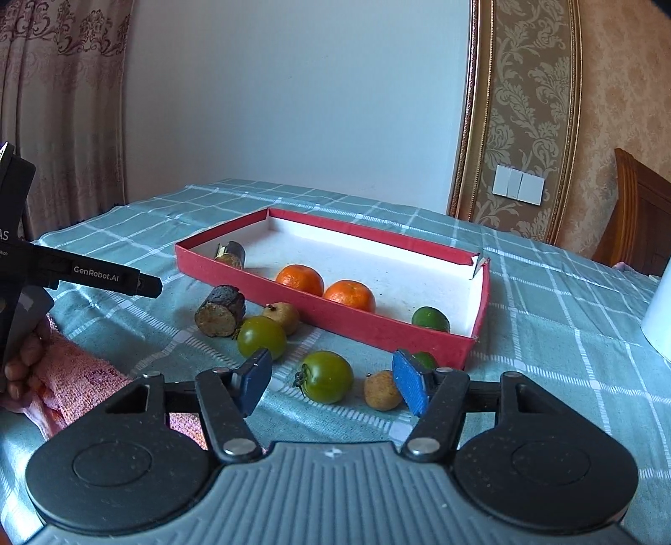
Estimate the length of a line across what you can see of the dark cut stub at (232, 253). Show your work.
Real span ~ 3.1 cm
Opposite edges: (217, 248), (245, 257)
Span in pixels = sqrt((245 - 217)**2 + (257 - 248)**2) = 29 px
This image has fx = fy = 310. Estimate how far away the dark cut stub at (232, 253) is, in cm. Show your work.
Depth = focal length * real span / span in pixels = 310 * 3.1 / 29 = 33.1 cm
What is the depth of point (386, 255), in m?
0.410
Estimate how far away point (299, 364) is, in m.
0.227
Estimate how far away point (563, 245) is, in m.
0.896
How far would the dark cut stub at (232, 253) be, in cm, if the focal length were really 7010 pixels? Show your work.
Depth = focal length * real span / span in pixels = 7010 * 3.1 / 29 = 749.3 cm
